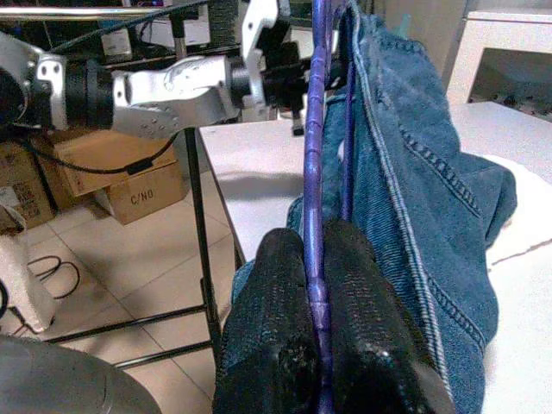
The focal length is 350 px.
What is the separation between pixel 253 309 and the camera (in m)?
0.063

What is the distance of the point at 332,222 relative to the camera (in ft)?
0.293

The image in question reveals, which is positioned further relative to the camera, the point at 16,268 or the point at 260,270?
the point at 16,268

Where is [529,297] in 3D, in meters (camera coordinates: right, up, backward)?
(0.229, -0.083, -0.312)

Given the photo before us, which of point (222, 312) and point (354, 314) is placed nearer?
point (354, 314)

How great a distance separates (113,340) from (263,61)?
106.9cm

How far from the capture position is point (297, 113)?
36.2cm

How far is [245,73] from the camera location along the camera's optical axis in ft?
1.082

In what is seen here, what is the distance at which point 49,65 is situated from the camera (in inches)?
11.77

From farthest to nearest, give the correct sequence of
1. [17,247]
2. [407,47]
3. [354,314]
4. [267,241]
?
[17,247]
[407,47]
[267,241]
[354,314]

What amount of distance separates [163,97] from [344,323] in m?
0.315

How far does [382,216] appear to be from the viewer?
0.115 meters

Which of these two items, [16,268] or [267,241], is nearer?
[267,241]

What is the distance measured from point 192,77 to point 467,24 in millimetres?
930

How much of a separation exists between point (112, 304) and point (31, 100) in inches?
43.00

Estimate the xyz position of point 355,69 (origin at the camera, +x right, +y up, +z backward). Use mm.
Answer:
(34, 56, -144)

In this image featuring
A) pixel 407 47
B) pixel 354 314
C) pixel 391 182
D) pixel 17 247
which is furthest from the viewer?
pixel 17 247

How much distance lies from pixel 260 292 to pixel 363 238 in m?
0.031

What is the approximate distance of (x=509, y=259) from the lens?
0.353 metres

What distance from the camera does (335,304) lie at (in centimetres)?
6.5

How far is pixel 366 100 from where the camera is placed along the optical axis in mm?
135

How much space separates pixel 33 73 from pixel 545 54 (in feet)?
3.557

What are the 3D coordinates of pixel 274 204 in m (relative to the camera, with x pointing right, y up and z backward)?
(0.000, -0.001, -0.434)
